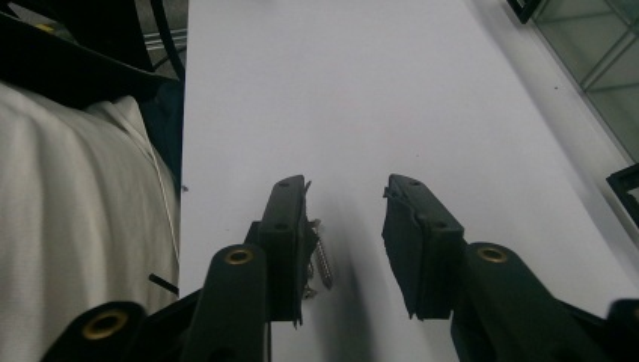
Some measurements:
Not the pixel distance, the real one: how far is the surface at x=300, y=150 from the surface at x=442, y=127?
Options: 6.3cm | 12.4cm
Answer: 6.3cm
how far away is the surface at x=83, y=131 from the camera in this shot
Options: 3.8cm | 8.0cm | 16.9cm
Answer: 16.9cm
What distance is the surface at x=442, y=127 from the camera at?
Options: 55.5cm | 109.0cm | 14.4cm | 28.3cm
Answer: 14.4cm
